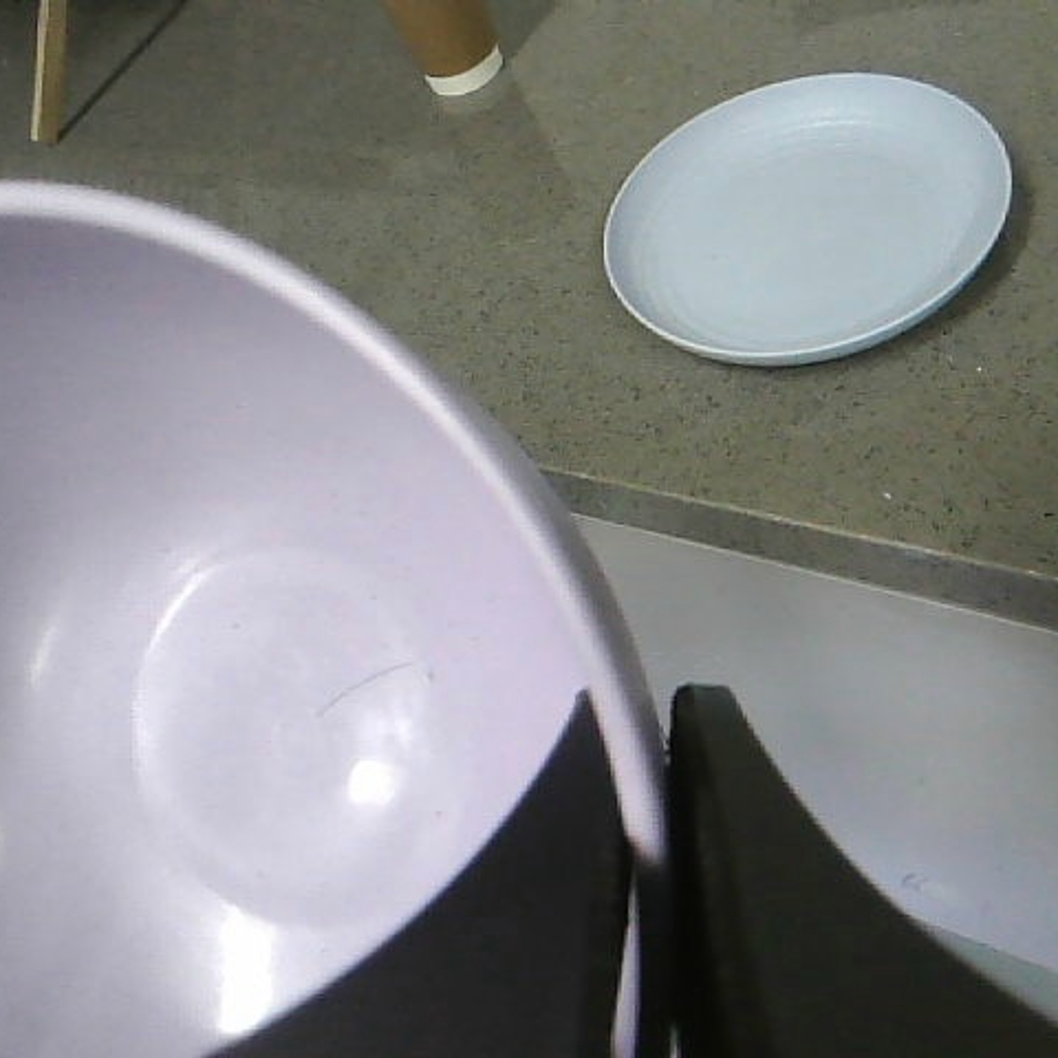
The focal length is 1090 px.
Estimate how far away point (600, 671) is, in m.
0.10
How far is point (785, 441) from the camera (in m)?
0.54
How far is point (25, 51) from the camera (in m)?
1.05
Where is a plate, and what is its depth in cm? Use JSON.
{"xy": [818, 210], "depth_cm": 61.5}
